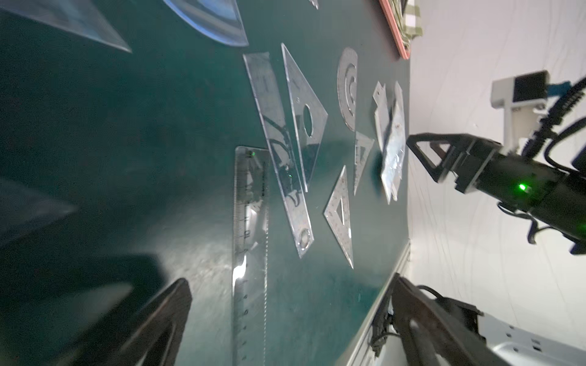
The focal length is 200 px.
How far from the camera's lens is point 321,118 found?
0.686 feet

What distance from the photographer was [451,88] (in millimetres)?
584

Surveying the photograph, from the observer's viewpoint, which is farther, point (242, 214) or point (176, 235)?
point (242, 214)

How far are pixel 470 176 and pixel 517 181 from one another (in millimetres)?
43

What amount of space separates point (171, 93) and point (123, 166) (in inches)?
1.50

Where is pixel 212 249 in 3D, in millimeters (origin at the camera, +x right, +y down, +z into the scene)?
(-45, 39, 118)

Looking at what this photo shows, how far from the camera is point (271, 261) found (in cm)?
15.8

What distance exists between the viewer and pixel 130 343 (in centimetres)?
6.3

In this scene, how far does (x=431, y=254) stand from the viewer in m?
0.655

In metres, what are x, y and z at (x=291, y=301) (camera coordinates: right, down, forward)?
(0.001, 0.102, 0.179)

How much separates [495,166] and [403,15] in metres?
0.376

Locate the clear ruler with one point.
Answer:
(250,241)

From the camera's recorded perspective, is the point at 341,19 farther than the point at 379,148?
No

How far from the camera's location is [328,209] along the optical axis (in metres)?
0.227

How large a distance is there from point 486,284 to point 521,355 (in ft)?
1.068

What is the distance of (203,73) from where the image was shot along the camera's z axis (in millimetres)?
111

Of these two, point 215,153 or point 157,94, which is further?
point 215,153

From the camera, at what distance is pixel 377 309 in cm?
39.7
